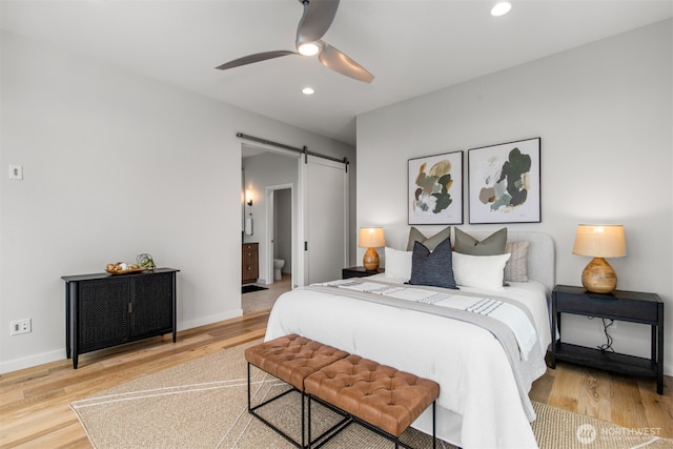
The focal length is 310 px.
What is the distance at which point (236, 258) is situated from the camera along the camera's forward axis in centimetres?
433

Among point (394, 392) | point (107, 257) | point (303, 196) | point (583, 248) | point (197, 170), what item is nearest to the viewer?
point (394, 392)

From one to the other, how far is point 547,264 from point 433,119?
206cm

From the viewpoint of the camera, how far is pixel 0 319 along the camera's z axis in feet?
8.52

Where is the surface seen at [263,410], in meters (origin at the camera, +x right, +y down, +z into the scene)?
(-0.49, 1.24, 2.09)

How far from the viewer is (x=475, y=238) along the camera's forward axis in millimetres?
3447

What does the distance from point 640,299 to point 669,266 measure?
48cm

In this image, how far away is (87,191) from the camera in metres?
3.04

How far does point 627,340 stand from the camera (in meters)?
2.70

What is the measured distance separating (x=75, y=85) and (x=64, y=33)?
47 centimetres

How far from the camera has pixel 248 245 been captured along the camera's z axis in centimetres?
692

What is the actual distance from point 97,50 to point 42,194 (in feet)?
4.67

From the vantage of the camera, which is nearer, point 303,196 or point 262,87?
point 262,87

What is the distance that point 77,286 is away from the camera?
2682 mm

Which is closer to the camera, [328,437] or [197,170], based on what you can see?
[328,437]

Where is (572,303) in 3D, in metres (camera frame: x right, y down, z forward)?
(1.95, 0.65, 2.59)

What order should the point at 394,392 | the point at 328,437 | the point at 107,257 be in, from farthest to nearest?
the point at 107,257 > the point at 328,437 > the point at 394,392

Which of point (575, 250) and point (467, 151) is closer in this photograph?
point (575, 250)

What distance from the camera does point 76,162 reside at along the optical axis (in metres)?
2.98

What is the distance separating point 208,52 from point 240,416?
10.1ft

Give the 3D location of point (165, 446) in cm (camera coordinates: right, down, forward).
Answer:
(-94, 122, 173)

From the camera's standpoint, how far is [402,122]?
4.16 metres

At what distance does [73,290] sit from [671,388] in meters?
4.80
